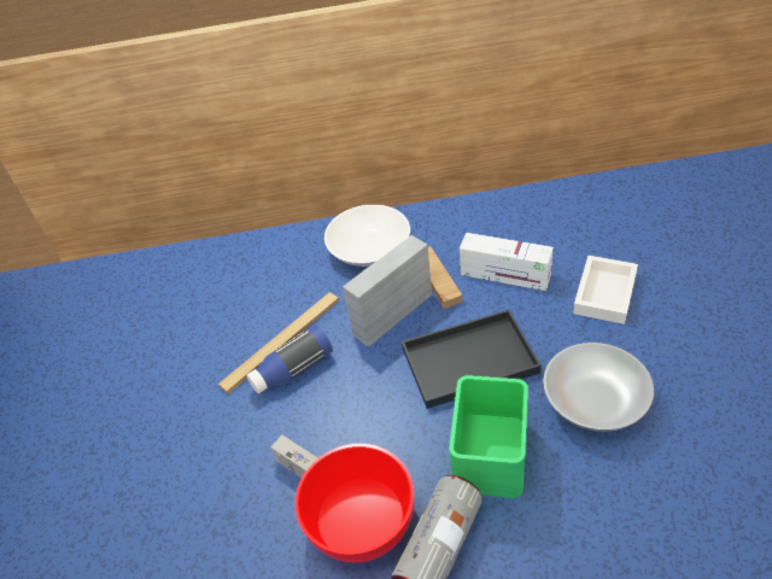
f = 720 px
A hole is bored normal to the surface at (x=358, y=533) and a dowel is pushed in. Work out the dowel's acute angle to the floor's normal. 0°.
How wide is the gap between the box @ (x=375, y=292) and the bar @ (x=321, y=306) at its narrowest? 7 centimetres.
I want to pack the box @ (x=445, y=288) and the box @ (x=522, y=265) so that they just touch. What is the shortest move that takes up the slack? 2 centimetres.
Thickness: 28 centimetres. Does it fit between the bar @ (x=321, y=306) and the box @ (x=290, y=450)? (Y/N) N.
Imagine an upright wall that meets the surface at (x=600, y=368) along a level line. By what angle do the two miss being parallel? 54°.
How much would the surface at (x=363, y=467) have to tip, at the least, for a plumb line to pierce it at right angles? 68°.
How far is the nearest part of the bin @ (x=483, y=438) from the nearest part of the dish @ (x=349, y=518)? 5 centimetres.
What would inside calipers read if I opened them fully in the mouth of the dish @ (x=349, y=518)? 13 centimetres.
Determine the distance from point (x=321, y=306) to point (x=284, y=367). 14 centimetres.
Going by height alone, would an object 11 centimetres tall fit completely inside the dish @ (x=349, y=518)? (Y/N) N.
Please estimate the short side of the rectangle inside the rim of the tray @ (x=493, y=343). 10 centimetres.
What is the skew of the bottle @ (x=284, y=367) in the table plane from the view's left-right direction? 38°.
